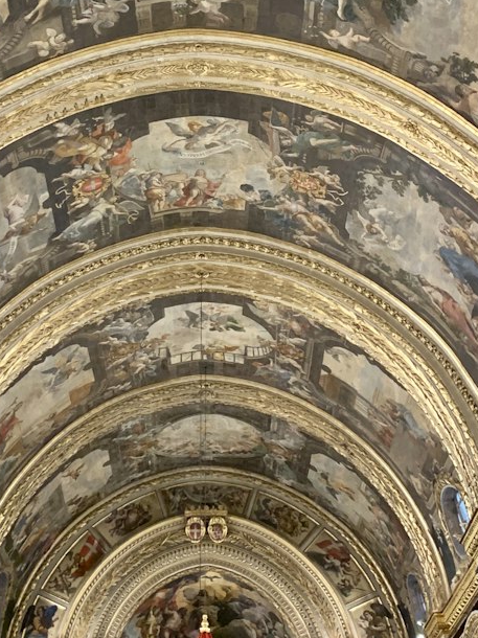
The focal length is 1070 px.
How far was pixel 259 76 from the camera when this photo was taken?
16.8 metres

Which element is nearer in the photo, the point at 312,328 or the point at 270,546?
the point at 312,328

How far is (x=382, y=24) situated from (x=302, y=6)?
1.23 meters

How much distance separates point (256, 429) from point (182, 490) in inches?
152

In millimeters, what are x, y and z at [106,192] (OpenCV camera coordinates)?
(-2407, -2280, 19275)

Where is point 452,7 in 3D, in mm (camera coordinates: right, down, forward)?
(2856, -4148, 14143)

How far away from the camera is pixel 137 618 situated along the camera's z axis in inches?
1221

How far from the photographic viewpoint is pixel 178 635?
3182 cm

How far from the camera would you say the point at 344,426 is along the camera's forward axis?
2518 cm

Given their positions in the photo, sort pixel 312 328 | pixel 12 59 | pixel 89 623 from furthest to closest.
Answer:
pixel 89 623 → pixel 312 328 → pixel 12 59

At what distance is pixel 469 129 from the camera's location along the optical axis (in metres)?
15.6

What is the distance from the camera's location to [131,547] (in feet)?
98.5

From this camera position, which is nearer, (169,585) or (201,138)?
(201,138)

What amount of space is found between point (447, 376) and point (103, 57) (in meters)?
8.51

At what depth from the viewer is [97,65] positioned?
16.3 metres

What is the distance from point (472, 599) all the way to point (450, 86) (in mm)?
10153

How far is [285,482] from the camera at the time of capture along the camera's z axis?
29.7 meters

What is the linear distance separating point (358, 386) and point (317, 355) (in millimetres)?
1076

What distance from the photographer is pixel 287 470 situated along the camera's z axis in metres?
29.1

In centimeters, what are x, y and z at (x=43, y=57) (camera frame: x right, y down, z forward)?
(-296, -396, 1582)

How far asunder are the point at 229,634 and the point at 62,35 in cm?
2116

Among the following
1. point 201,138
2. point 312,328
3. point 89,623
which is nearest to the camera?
point 201,138
